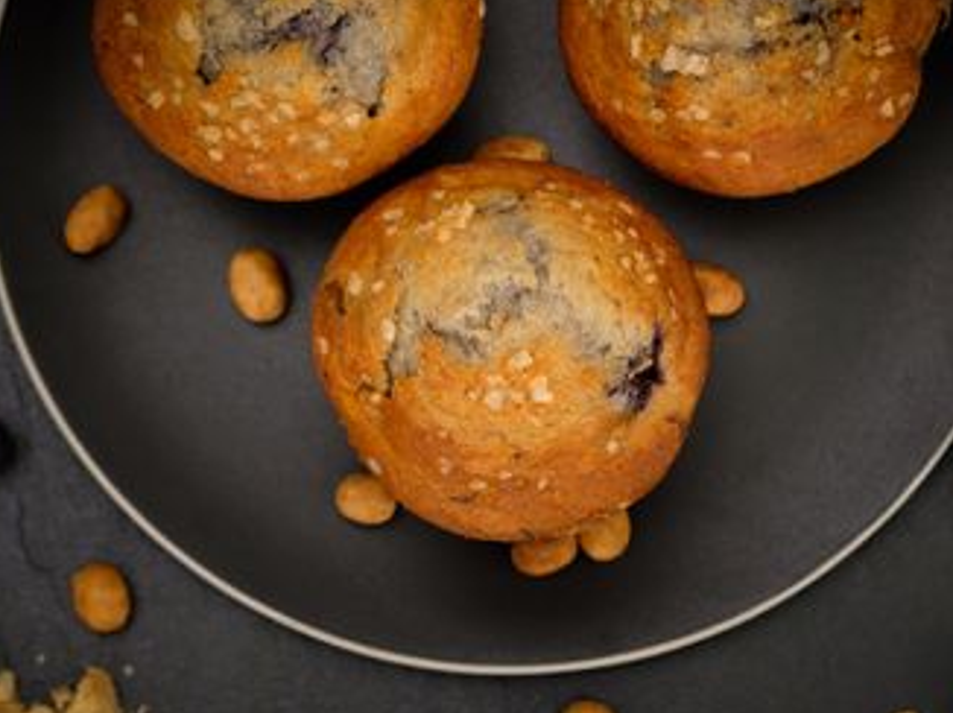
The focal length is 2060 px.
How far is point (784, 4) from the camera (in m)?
0.403
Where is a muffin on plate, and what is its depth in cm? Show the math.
Pixel: (513, 346)
Edges: (334, 252), (682, 442)
Size in the image = √((682 - 334)² + (442 - 252)²) = 396 px
Physical size ≈ 7.8 cm
Depth = focal length × physical size / size in the image = 2060 × 7.8 / 396 = 40.6 cm
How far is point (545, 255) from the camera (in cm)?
40.2
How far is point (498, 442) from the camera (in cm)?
40.2
